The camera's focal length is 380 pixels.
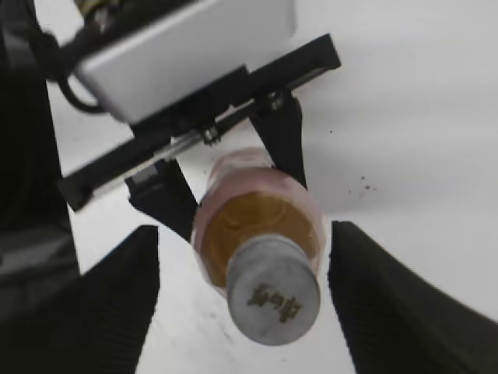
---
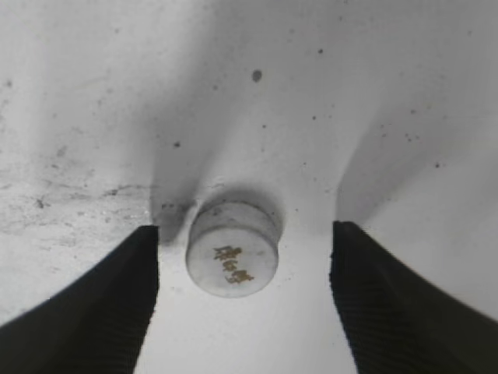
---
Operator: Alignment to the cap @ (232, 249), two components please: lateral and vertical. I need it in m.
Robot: Left: 0.005 meters and up: 0.006 meters
